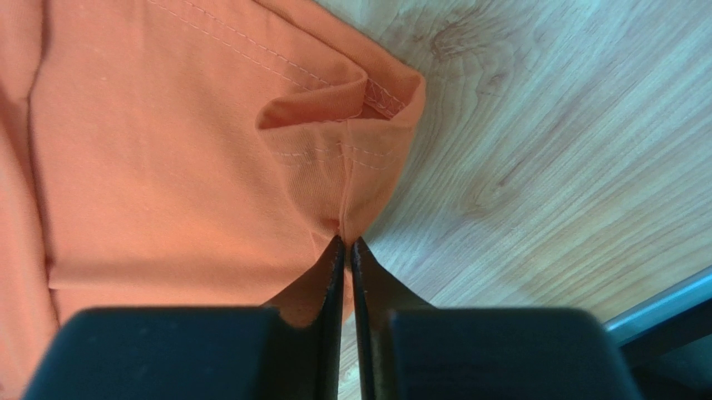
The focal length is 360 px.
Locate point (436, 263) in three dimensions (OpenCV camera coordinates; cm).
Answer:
(3.5, 2.6, 14.6)

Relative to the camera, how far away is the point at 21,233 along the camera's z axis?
7.90 inches

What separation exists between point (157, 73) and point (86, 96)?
4.0 centimetres

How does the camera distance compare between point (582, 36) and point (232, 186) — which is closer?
point (582, 36)

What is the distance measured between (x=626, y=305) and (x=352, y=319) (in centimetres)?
11.5

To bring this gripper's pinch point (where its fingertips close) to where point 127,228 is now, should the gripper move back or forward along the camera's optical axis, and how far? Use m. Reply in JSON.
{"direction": "forward", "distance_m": 0.036}

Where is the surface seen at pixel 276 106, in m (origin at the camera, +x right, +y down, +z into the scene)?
(-0.025, -0.030, 0.117)

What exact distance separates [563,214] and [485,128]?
0.042 meters

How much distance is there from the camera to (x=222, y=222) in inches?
6.49

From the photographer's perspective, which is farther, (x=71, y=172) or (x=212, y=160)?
(x=71, y=172)

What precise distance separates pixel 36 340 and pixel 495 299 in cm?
33.1

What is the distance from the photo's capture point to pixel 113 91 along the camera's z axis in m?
0.141

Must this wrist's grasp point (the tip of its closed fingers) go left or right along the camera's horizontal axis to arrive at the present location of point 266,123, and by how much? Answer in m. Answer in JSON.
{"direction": "left", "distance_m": 0.028}

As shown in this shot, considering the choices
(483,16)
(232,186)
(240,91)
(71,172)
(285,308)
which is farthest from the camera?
(71,172)

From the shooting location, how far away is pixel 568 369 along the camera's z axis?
0.030 meters

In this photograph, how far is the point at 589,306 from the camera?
0.457 ft

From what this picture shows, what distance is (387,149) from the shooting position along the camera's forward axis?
114mm

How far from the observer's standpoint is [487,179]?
0.122m

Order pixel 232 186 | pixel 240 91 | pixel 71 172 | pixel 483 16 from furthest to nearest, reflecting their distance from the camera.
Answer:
pixel 71 172 > pixel 232 186 > pixel 240 91 > pixel 483 16

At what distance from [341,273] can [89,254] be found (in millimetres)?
178

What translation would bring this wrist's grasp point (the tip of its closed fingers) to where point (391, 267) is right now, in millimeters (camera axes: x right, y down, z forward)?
(18, 12, 4)

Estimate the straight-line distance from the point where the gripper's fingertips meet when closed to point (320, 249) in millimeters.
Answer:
16

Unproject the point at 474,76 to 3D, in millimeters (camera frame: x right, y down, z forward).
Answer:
(36, -36, 106)

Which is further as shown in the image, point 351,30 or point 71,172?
point 71,172

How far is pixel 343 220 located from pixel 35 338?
0.290 m

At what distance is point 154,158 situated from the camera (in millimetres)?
155

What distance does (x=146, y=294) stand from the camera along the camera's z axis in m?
0.204
